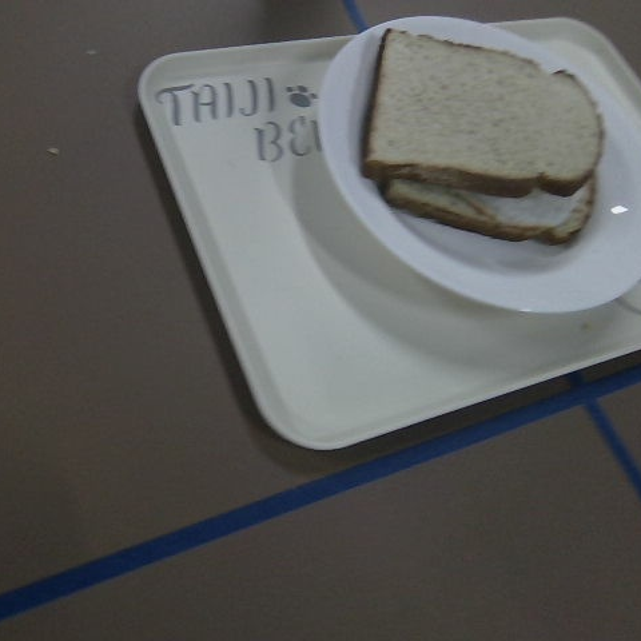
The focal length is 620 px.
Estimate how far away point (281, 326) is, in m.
0.343
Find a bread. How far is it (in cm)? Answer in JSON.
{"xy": [465, 116], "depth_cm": 37.4}
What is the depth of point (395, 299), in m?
0.363
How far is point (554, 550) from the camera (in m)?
0.319
